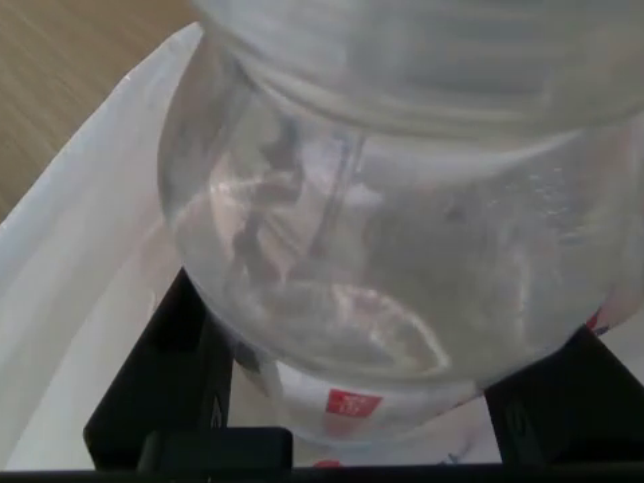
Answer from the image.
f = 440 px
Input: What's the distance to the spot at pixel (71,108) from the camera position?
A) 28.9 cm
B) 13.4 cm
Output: A) 28.9 cm
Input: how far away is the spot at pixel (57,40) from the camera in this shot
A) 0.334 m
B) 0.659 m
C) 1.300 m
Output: A) 0.334 m
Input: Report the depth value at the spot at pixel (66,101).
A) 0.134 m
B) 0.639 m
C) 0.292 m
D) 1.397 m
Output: C) 0.292 m
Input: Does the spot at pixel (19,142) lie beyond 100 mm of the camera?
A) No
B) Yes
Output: B) Yes
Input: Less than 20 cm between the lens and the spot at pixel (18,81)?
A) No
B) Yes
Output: A) No
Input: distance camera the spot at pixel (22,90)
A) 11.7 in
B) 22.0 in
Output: A) 11.7 in
